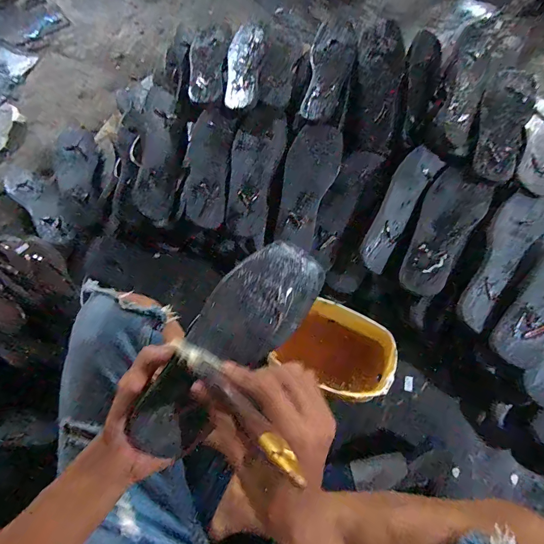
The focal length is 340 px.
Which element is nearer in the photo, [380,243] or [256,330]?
[256,330]

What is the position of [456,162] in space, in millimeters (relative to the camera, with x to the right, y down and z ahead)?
(326, -193, 598)

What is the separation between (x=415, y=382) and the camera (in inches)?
23.20

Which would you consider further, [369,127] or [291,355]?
[369,127]

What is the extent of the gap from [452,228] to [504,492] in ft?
1.356

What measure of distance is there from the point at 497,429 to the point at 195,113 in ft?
2.469

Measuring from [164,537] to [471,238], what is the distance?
2.000 feet

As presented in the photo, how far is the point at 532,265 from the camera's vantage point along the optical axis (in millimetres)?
532

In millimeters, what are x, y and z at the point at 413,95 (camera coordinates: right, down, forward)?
(258, -323, 617)

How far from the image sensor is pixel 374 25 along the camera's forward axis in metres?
0.645

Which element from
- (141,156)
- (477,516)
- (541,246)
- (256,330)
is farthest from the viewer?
(141,156)

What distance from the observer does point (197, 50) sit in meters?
0.718

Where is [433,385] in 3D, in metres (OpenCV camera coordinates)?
(0.276, 0.194, 0.580)

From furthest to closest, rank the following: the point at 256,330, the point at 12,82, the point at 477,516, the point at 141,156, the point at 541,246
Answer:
1. the point at 12,82
2. the point at 141,156
3. the point at 541,246
4. the point at 477,516
5. the point at 256,330

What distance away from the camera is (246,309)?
0.329m

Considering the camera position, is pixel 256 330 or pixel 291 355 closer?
pixel 256 330

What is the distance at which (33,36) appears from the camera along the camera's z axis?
3.597ft

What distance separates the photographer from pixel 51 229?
0.752m

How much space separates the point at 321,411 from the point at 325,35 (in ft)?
2.300

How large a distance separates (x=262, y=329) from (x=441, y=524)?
0.986 ft

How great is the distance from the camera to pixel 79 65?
3.367 feet

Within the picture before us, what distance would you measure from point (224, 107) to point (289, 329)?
493 millimetres

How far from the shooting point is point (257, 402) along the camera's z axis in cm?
25.4
